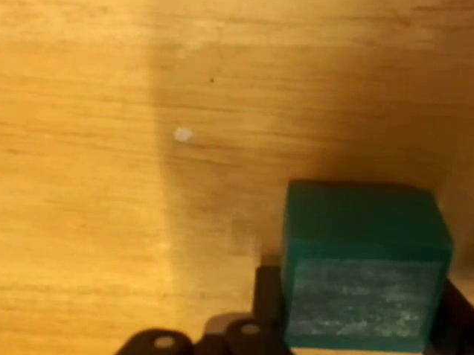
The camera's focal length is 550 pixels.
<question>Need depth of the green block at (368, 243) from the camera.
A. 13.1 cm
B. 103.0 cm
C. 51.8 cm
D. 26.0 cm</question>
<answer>A. 13.1 cm</answer>
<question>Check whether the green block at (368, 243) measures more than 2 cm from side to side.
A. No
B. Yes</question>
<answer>B. Yes</answer>
